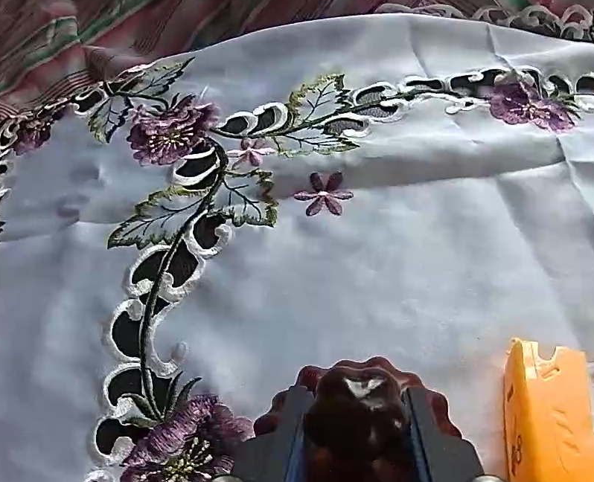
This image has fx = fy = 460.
(1) which one is more distant the white tablecloth at (440, 242) or the brown mould at (361, 449)
Solution: the white tablecloth
(2) Which lies at a shorter distance from the camera: the surface at (563, 271) or the surface at (416, 33)?
Solution: the surface at (563, 271)
(3) Determine whether the surface at (465, 284) is positioned at a distance of less than 30 centimeters from the camera. (yes/no)
Solution: yes
(4) From the camera's viewpoint, is the surface at (318, 146) closer in than the surface at (258, 48)? (yes/no)
Solution: yes
(5) Range to the surface at (420, 237)? No need to be exact.
Solution: 21 centimeters
(6) The surface at (536, 185): less than 40 centimeters from camera? (yes/no)
Solution: yes
(7) Estimate, in the real 3D scene, the distance from the brown mould at (361, 449) to the white tablecloth at (440, 242). No need to be exact.
Solution: 13 centimeters
